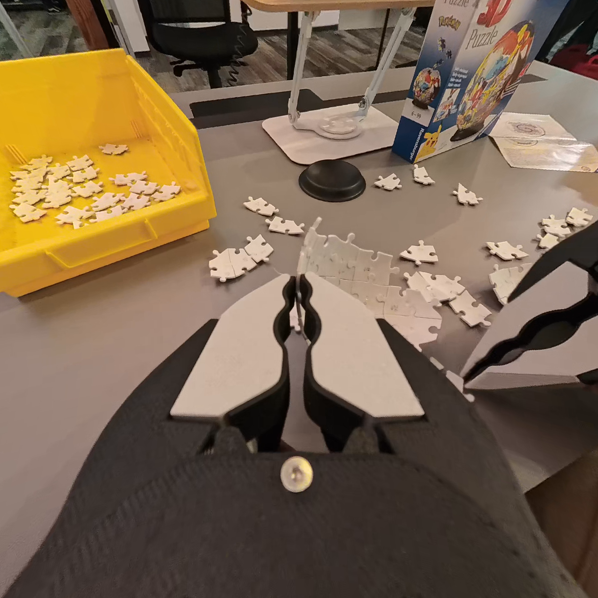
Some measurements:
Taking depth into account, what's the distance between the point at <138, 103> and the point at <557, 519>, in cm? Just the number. 66.6
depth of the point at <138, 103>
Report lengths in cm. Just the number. 37.0
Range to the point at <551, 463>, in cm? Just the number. 17.2
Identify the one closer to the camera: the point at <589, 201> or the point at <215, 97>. point at <589, 201>
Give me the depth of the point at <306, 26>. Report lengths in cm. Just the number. 30.2
